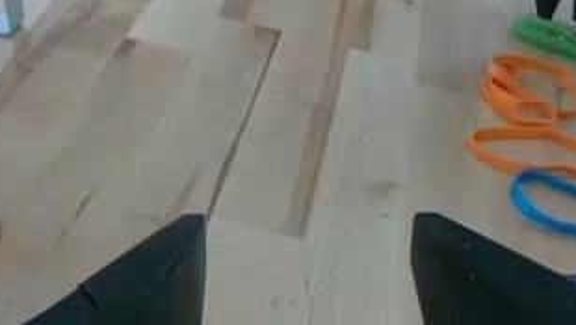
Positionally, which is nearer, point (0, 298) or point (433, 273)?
point (433, 273)

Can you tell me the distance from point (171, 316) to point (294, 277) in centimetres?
18.4

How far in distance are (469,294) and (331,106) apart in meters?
0.26

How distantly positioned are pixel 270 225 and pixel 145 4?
0.621 ft

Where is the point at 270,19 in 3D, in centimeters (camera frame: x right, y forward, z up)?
(-1.2, 39.1, 9.4)

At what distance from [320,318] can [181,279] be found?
174mm

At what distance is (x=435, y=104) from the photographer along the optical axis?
35.4cm

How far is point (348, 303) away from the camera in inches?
10.01

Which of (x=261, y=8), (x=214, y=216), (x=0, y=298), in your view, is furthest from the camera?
(x=261, y=8)

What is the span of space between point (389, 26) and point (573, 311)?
1.154 ft

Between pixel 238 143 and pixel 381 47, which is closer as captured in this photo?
pixel 238 143

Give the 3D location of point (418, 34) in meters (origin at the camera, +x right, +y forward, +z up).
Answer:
(0.087, 0.404, 0.086)

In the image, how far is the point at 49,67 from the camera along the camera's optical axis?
32.7cm

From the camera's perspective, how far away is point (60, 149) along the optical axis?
0.29m

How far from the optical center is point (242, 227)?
0.27 meters

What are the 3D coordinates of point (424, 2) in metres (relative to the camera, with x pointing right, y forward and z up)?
(0.098, 0.435, 0.116)

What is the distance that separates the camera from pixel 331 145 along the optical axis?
317 millimetres

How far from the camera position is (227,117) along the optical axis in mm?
320

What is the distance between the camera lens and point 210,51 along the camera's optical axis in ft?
1.18

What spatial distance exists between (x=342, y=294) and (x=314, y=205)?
0.157 feet

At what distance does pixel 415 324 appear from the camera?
253 millimetres

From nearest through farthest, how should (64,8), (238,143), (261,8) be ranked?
1. (238,143)
2. (64,8)
3. (261,8)

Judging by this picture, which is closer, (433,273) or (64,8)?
(433,273)
